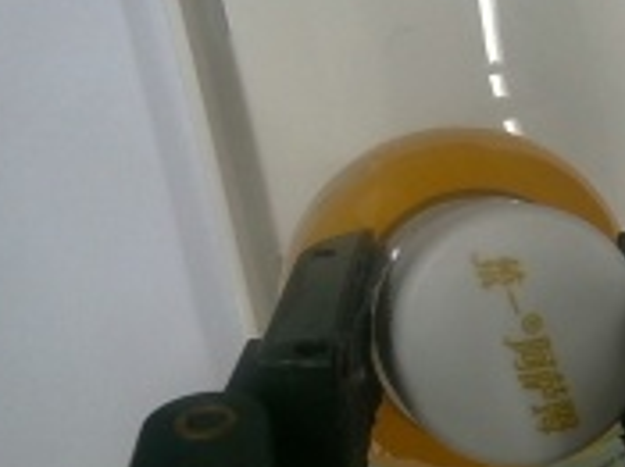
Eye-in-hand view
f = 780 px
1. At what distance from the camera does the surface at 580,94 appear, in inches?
11.4
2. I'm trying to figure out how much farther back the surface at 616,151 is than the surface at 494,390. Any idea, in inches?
7.9
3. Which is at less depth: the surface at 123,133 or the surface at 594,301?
surface at 594,301
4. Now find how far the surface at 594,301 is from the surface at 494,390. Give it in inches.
0.6
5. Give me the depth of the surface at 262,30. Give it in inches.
11.2
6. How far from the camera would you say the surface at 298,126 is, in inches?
11.2
